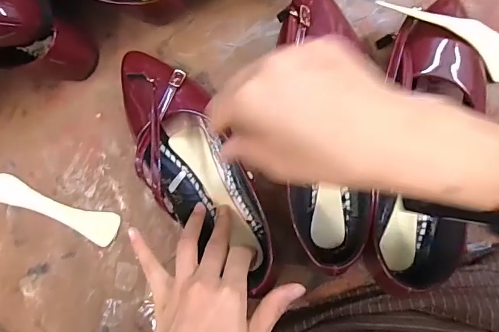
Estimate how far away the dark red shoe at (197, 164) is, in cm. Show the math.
Edge pixels: (131, 51), (254, 297)
True span across the line of sight ≈ 25.0 cm
Apparent span = √((254 − 131)² + (297 − 51)²) = 275 px
Focal length ≈ 410 px
Depth = focal length × true span ÷ apparent span = 410 × 25.0 ÷ 275 = 37.3 cm
